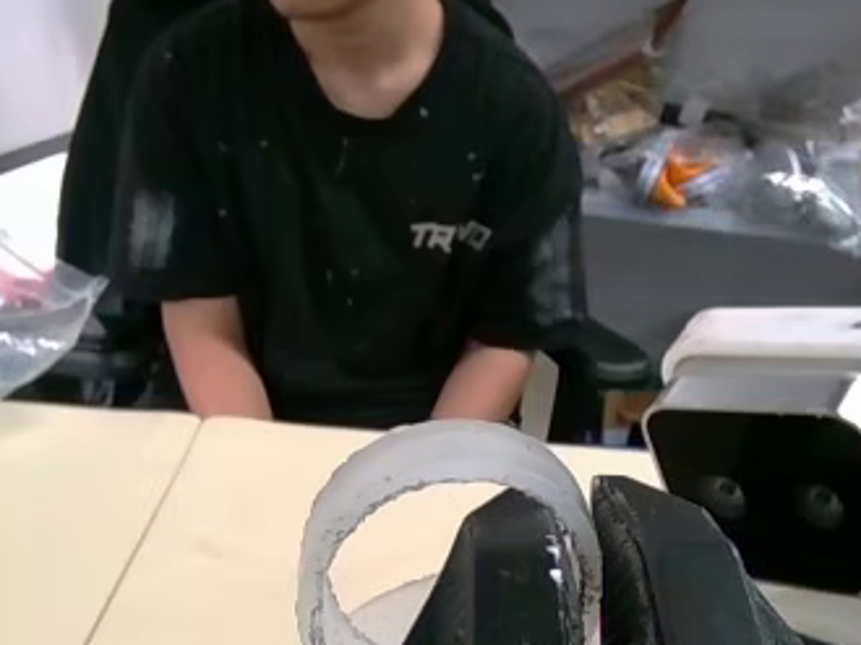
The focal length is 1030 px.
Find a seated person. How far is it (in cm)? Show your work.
Pixel: (330, 121)
Edges: (129, 117), (562, 117)
Size in the image = 562 − 129 = 433 px
Actual size ≈ 38.1 cm
Depth = focal length × actual size / size in the image = 1030 × 38.1 / 433 = 90.6 cm
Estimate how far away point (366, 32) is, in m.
0.858
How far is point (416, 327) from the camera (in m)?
0.943
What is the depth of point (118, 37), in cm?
97.2
